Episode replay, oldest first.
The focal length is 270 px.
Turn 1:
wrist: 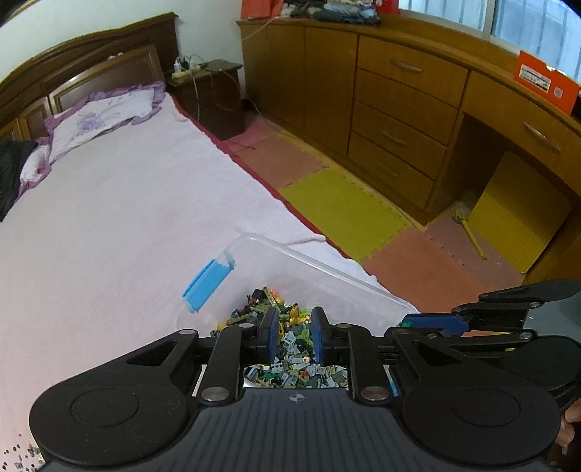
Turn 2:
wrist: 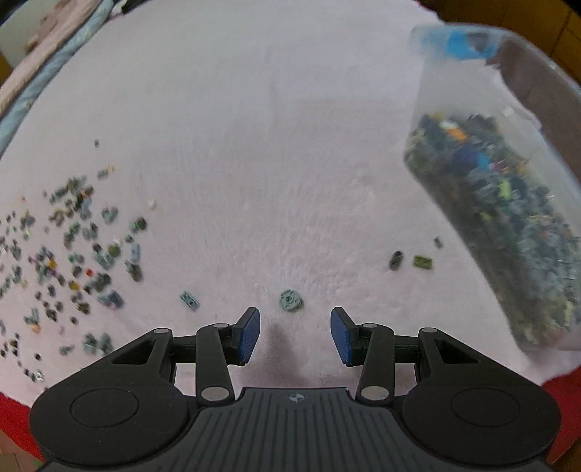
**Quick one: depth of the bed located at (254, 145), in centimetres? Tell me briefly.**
Depth: 28.3 centimeters.

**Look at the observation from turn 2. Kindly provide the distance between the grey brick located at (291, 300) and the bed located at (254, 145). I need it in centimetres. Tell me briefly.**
~17.6 centimeters

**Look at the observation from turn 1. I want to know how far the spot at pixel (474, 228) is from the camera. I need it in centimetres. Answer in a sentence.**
It's about 123.6 centimeters away.

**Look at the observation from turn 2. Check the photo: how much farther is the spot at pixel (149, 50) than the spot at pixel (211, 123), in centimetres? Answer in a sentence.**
The gap is 13.4 centimeters.

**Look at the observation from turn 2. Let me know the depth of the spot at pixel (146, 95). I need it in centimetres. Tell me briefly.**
Roughly 34.7 centimeters.

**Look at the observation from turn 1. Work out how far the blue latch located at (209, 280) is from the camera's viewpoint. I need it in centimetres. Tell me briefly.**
Depth: 39.1 centimeters.

